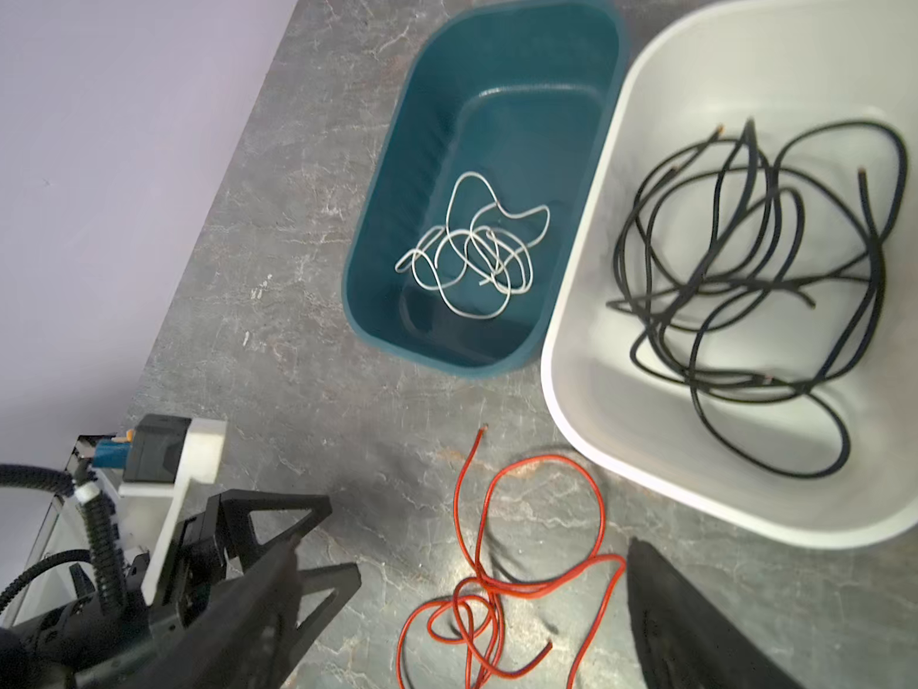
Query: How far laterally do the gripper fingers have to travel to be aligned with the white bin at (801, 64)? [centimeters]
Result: 19.4 cm to the right.
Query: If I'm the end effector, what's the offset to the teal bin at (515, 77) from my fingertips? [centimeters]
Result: 4.9 cm to the right, 12.1 cm up and 31.7 cm forward.
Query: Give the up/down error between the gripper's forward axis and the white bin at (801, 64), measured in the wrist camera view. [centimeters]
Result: 11.7 cm up.
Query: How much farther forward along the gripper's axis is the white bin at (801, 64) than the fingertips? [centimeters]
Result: Approximately 19.9 cm.
